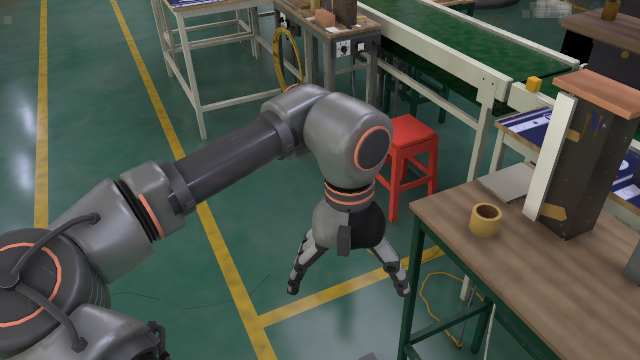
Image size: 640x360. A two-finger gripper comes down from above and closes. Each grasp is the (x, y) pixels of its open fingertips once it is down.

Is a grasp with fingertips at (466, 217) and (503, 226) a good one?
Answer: Yes

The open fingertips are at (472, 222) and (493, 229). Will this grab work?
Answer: No

